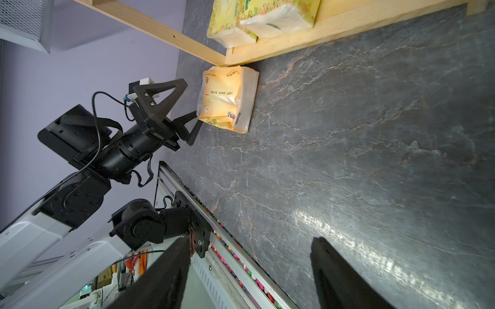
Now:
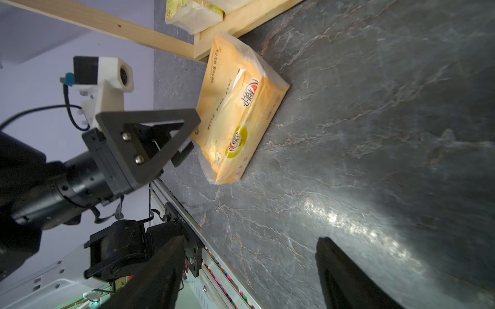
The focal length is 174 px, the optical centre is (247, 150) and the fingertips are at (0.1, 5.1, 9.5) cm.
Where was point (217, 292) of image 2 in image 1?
[222, 270]
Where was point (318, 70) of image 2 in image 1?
[331, 91]
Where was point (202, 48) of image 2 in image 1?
[234, 60]
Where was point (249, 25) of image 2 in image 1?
[278, 51]
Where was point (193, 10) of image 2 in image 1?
[235, 33]
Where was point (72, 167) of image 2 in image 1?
[126, 135]
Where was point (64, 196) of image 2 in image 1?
[122, 153]
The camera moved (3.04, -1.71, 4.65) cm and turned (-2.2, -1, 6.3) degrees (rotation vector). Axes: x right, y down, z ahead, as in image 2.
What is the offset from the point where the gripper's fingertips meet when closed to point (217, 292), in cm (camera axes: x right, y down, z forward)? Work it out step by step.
Match in image 1: (222, 270)
Lens distortion: small
With the camera's turn undone = (222, 270) rotated by (2.2, 1, -6.3) degrees = (238, 262)
Shift in y = 262 - 292 = -30 px
Pixels from centre = 262 - 150 = 112 px
Depth = (focal length * move down - pixels from centre * move ahead) / shift = (174 * (-1.71) - 112 * 4.65) / (-30) = (-297.54 - 520.8) / (-30) = -818.34 / (-30) = 27.3 cm
Right of the camera: about -4.7 cm
Down from the camera: about 20.8 cm
Offset = (right, down, depth) - fingertips = (-4.7, 20.8, 27.3) - (0.1, 5.1, 9.5) = (-4.8, 15.7, 17.8) cm
Between the fingers? no
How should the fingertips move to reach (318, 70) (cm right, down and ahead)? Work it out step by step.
Match in image 1: (331, 91)
Lens distortion: small
With the camera's turn undone = (331, 91) rotated by (2.2, 1, -6.3) degrees = (329, 74)
Shift in x = 329 - 318 = 11 px
Pixels from centre = 329 - 247 = 82 px
Depth = (focal length * move right - pixels from centre * move ahead) / shift = (174 * 3.04 - 82 * 4.65) / 11 = (528.96 - 381.3) / 11 = 147.66 / 11 = 13.4 cm
Right of the camera: about 5.5 cm
Down from the camera: about -5.8 cm
Offset = (right, down, depth) - fingertips = (5.5, -5.8, 13.4) - (0.1, 5.1, 9.5) = (5.4, -10.9, 3.9) cm
Between the fingers? no
